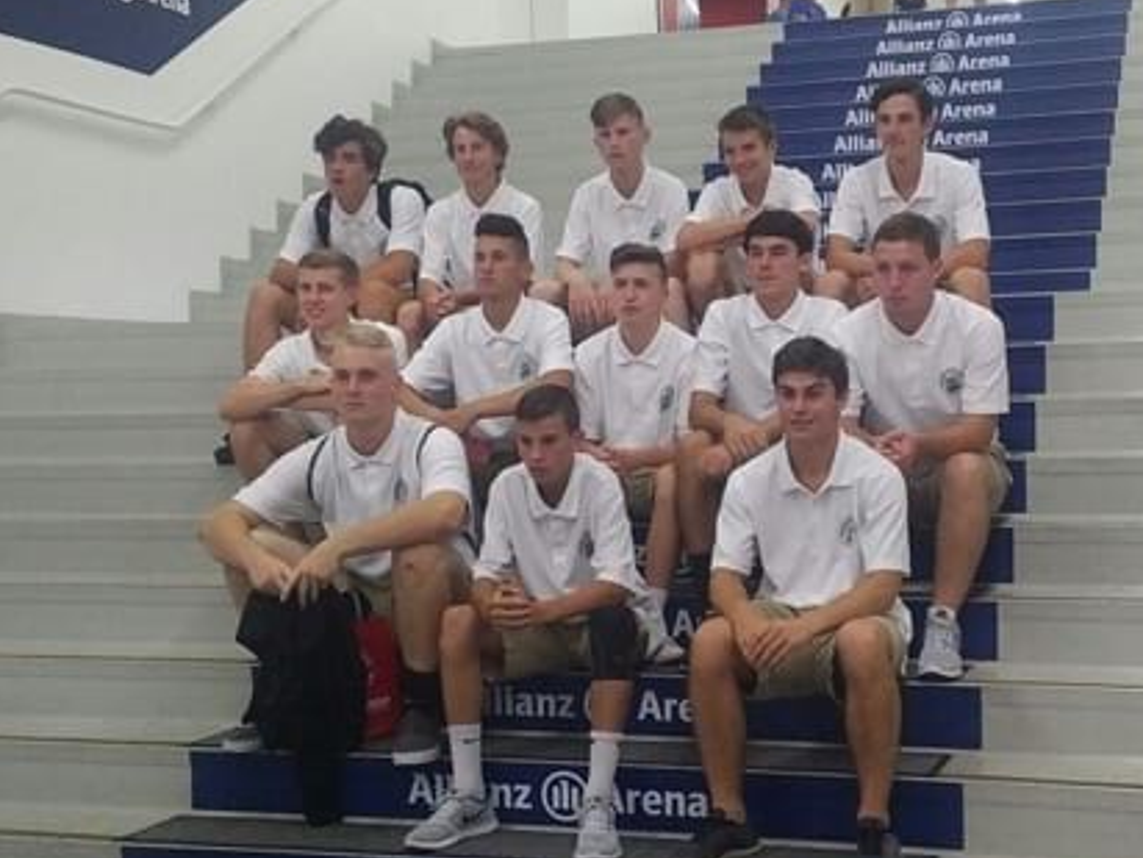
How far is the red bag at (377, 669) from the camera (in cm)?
311.3
